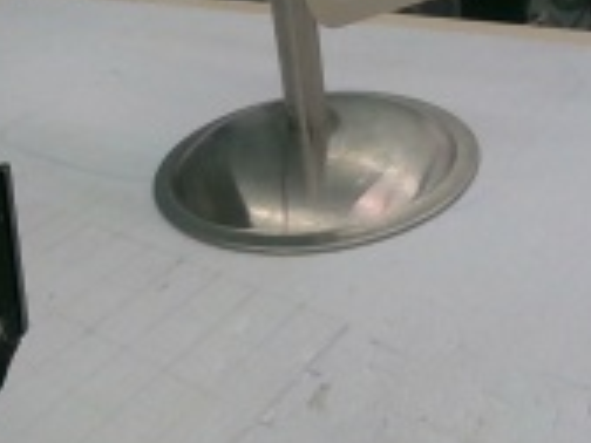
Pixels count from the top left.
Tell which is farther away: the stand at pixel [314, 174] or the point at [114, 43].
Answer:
point at [114, 43]
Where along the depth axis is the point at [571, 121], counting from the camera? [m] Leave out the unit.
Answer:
0.328
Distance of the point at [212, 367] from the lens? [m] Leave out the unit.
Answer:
0.234
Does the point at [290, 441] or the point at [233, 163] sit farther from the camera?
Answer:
point at [233, 163]
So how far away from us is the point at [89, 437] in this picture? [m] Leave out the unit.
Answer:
0.217
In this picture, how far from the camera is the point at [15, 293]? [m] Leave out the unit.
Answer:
0.095
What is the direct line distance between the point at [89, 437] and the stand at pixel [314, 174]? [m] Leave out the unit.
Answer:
0.140
